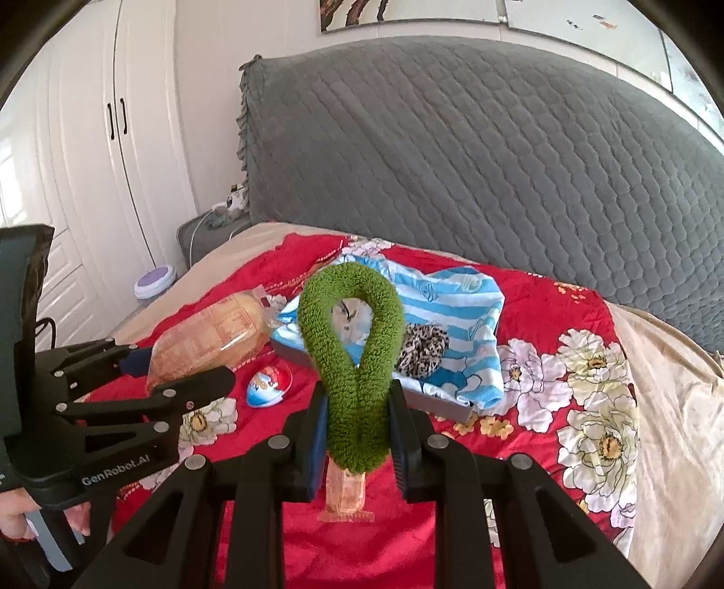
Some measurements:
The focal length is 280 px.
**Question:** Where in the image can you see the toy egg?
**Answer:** (269, 385)

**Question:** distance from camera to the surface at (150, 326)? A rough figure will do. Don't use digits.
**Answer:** four hundred seventy-four millimetres

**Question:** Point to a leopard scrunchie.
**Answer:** (421, 349)

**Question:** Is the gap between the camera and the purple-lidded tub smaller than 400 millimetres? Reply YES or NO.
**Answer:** NO

